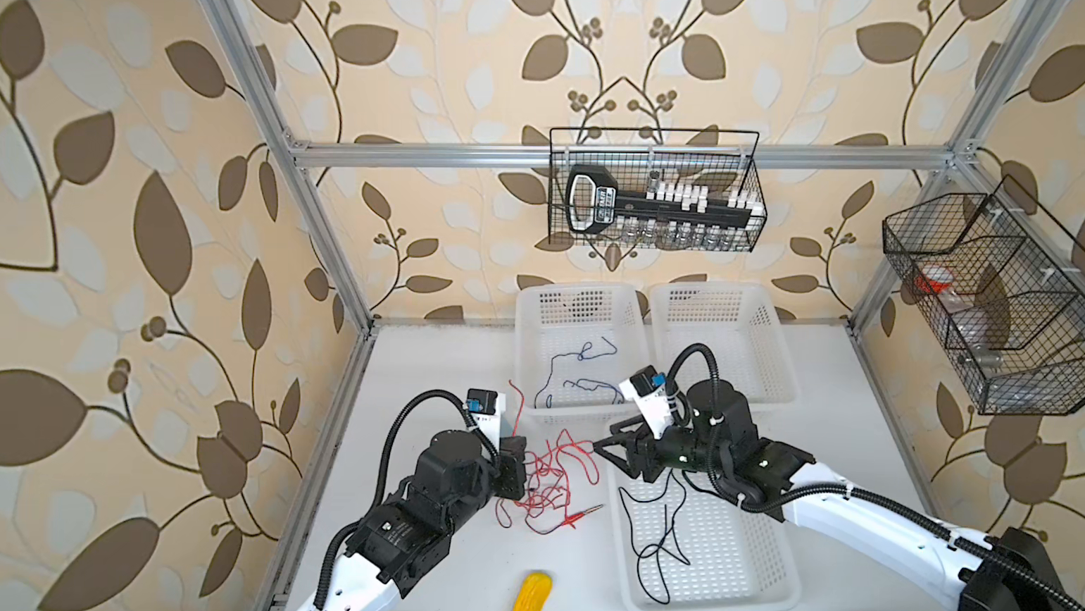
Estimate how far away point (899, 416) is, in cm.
110.8
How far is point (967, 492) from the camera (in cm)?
91.8
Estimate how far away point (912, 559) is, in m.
0.46
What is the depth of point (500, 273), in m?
1.16
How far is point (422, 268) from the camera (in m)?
1.14
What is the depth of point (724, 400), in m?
0.61
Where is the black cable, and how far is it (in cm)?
(668, 524), 90.6 cm
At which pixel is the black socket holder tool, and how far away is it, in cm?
(593, 200), 85.1 cm
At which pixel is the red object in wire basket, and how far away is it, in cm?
(938, 278), 81.7 cm
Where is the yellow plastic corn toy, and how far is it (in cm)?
(533, 597), 80.3 cm
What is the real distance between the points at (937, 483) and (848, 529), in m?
0.66
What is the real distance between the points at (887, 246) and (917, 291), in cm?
10.9
